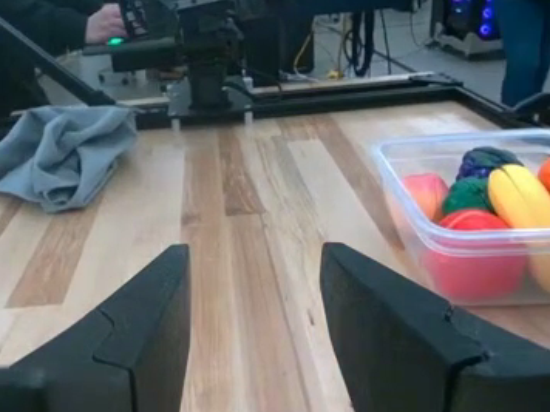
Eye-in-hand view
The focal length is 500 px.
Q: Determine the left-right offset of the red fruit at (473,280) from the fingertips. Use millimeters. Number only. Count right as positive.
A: 158
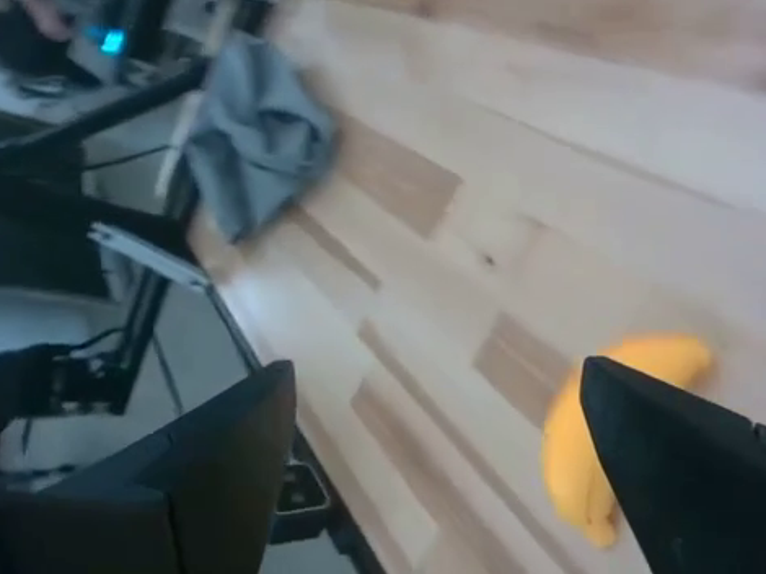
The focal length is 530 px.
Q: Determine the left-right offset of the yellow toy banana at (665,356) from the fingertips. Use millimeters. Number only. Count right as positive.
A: 99
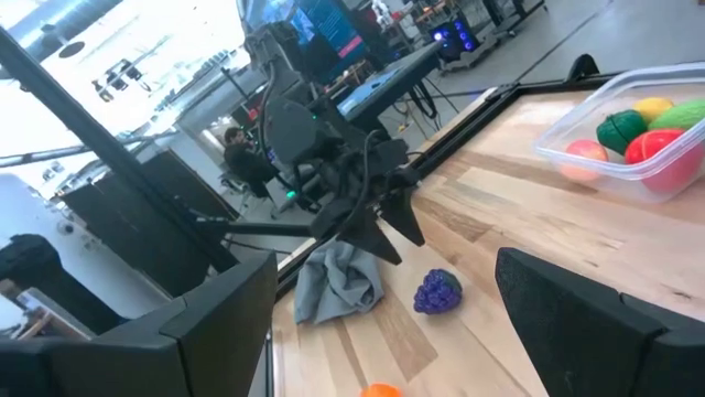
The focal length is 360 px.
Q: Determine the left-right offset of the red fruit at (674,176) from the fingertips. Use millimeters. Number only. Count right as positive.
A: 300
